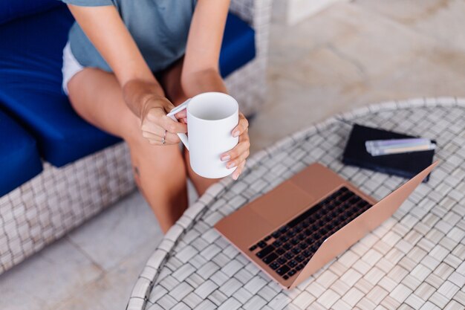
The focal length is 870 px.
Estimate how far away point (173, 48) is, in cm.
192.9
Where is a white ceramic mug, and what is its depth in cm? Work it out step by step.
Pixel: (209, 131)
Opposite edges: (209, 92), (209, 178)
Size in the image = 178 - 92 = 86 px
Physical size ~ 14.0 cm
Distance from the camera = focal length * physical size / size in the image = 870 * 14.0 / 86 = 141.6 cm
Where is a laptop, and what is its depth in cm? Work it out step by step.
Pixel: (308, 221)
Opposite edges: (232, 244), (435, 163)
Size in the image = sqrt((435 - 232)**2 + (244 - 163)**2) = 219 px
Physical size ~ 39.9 cm
Distance from the camera = focal length * physical size / size in the image = 870 * 39.9 / 219 = 158.5 cm
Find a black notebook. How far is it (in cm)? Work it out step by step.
Pixel: (386, 160)
Opposite edges: (347, 143), (430, 164)
Size in the image = sqrt((430 - 347)**2 + (164 - 143)**2) = 86 px
Physical size ~ 17.0 cm
Distance from the camera = focal length * physical size / size in the image = 870 * 17.0 / 86 = 172.0 cm
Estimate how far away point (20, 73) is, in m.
2.039
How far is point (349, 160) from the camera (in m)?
1.724
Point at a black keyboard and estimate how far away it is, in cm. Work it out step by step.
Pixel: (308, 233)
Opposite edges: (265, 262), (360, 197)
Size in the image = sqrt((360 - 265)**2 + (262 - 197)**2) = 115 px
Physical size ~ 21.0 cm
Distance from the camera = focal length * physical size / size in the image = 870 * 21.0 / 115 = 158.9 cm
